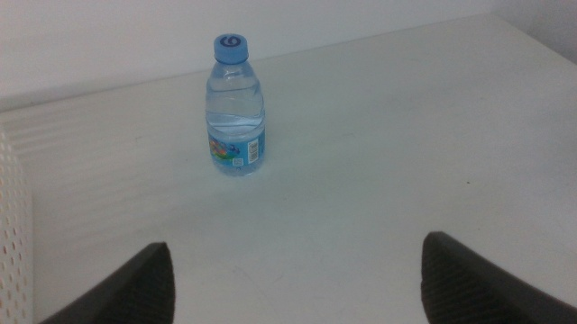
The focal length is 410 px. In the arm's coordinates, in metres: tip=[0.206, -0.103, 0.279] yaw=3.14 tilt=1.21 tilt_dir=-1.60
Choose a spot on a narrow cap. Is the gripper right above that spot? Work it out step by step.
Narrow cap: pixel (230, 42)
Where the gripper would land: below the image
Gap right in the image ≈ -0.050 m
Gap up in the image ≈ 0.306 m
Image right, in the arm's axes = (cos(yaw), sin(yaw)) = (cos(3.14), sin(3.14)) = (-1.000, 0.002)
Image up, in the arm's axes = (-sin(yaw), cos(yaw)) = (-0.002, -1.000)
Move = gap right * image right + gap up * image up = -0.050 * (-1.000, 0.002) + 0.306 * (-0.002, -1.000) = (0.049, -0.306) m
Goal = tip + move = (0.206, -0.103) + (0.049, -0.306) = (0.255, -0.409) m
Distance to move = sqrt(0.049^2 + (-0.306)^2) = 0.310 m
Lined up (within 0.02 m)? 0.310 >= 0.02, so no
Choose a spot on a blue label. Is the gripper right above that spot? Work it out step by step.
Blue label: pixel (236, 151)
Where the gripper would land: below the image
Gap right in the image ≈ -0.048 m
Gap up in the image ≈ 0.276 m
Image right, in the arm's axes = (cos(yaw), sin(yaw)) = (cos(3.14), sin(3.14)) = (-1.000, 0.002)
Image up, in the arm's axes = (-sin(yaw), cos(yaw)) = (-0.002, -1.000)
Move = gap right * image right + gap up * image up = -0.048 * (-1.000, 0.002) + 0.276 * (-0.002, -1.000) = (0.047, -0.276) m
Goal = tip + move = (0.206, -0.103) + (0.047, -0.276) = (0.253, -0.379) m
Distance to move = sqrt(0.047^2 + (-0.276)^2) = 0.280 m
Lined up (within 0.02 m)? 0.280 >= 0.02, so no
